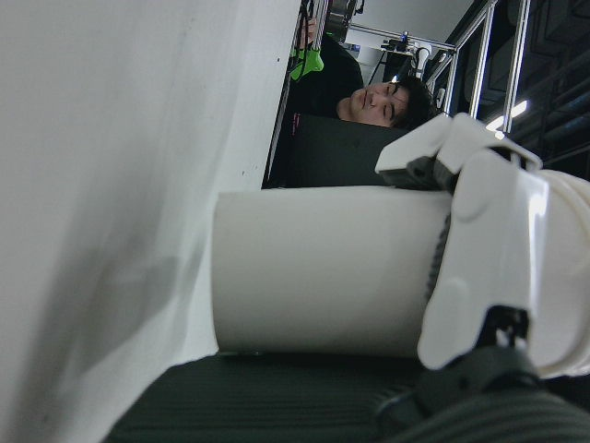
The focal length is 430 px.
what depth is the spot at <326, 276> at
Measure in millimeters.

107 millimetres

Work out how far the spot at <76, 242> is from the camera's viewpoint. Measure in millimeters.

110 millimetres

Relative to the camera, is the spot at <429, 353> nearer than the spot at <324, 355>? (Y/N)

Y

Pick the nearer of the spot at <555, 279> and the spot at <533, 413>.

the spot at <533, 413>

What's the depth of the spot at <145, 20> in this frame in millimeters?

124 millimetres

